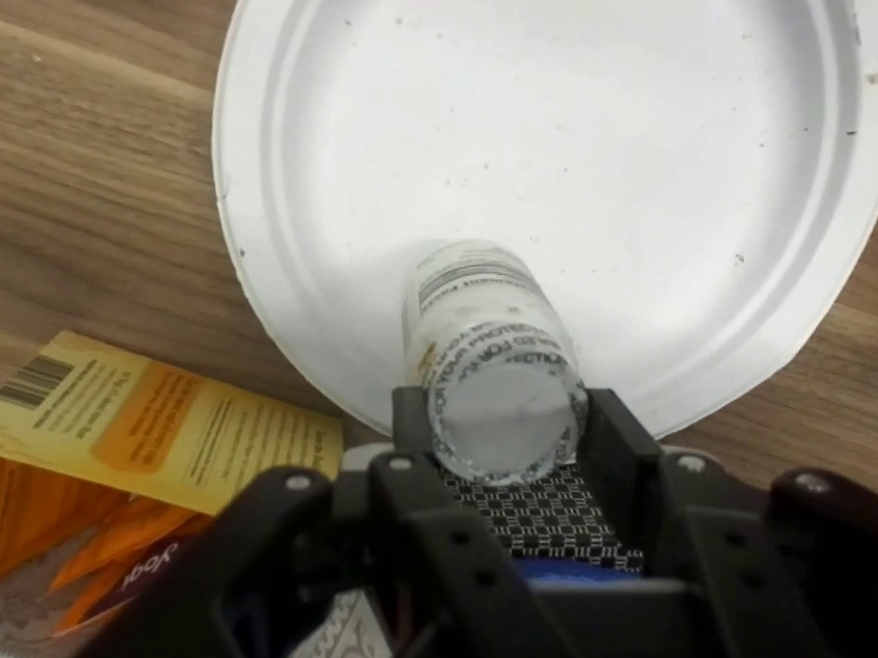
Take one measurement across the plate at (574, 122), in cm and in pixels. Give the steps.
Real span ≈ 21.5 cm
Edges: (220, 218), (876, 218)
Span in pixels = 876 - 220 = 656 px
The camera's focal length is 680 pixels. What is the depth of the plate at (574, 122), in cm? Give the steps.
Distance = focal length * real span / span in pixels = 680 * 21.5 / 656 = 22.3 cm
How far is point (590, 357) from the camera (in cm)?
25.6
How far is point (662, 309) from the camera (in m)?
0.25
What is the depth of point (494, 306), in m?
0.18
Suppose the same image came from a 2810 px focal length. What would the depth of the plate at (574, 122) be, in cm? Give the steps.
Distance = focal length * real span / span in pixels = 2810 * 21.5 / 656 = 92.1 cm
